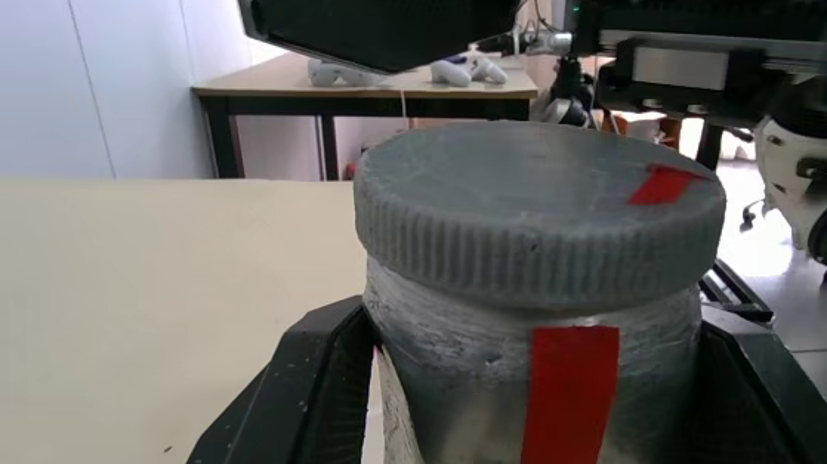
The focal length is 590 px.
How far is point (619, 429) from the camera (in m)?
0.072
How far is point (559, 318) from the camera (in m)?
0.064
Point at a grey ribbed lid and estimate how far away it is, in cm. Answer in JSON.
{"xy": [511, 213], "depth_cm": 6.4}
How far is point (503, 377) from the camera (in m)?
0.067
